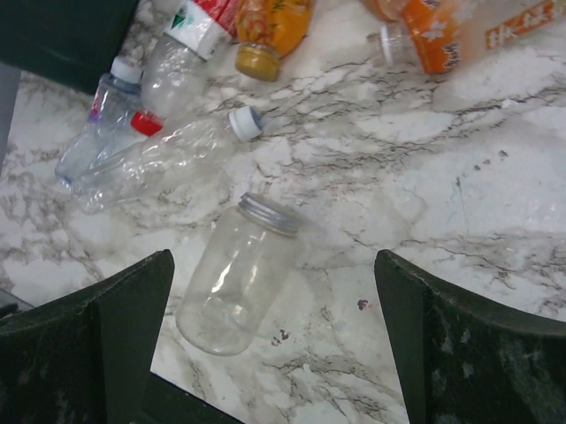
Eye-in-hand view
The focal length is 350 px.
Scrolling through this picture from its upper end, which of the metal lid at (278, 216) or the orange bottle at (271, 26) do you come across first?
A. the orange bottle
B. the metal lid
Answer: A. the orange bottle
In a Cartesian frame with y pointing up over the image, would subtracting the y of the metal lid from the y of the orange bottle at (271, 26) give a positive or negative number?
A. positive
B. negative
Answer: A. positive
